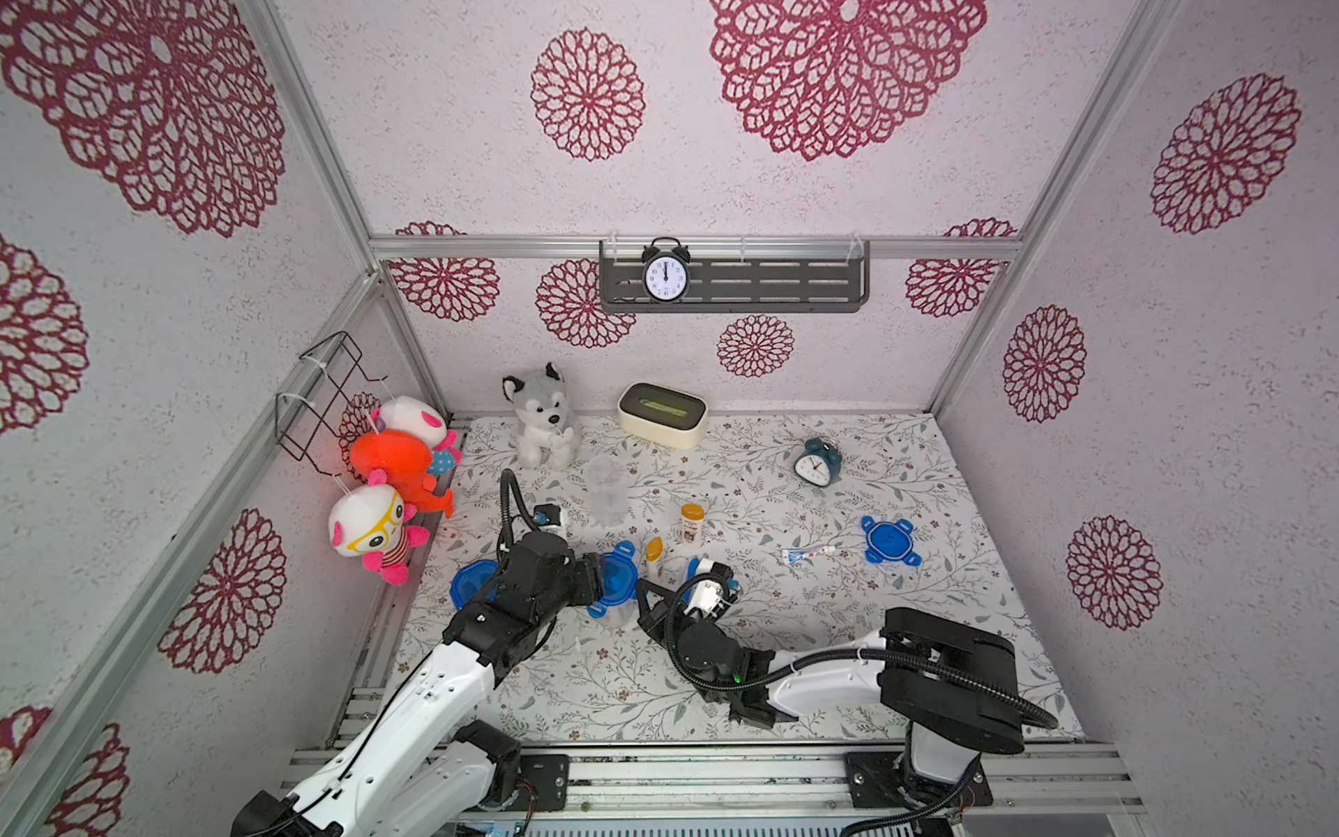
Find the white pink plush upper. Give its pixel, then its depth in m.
(401, 413), 0.963 m
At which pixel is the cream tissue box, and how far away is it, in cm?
(674, 418), 115.1 cm
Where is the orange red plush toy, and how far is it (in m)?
(394, 457), 0.911 m
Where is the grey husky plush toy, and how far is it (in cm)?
(549, 433), 104.9 cm
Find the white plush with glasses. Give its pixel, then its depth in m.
(370, 523), 0.817 m
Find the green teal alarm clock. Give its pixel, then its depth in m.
(819, 465), 1.077 m
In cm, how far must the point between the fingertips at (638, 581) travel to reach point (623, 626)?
14.8
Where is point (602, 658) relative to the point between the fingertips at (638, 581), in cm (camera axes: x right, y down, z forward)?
-6.5, 14.7, 7.1
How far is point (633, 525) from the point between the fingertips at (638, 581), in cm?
24.9
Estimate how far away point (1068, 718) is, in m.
0.82
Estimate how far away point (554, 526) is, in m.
0.72
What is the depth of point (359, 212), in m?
0.89
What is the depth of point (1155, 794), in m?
0.74
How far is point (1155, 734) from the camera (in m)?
0.74
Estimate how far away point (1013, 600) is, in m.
0.94
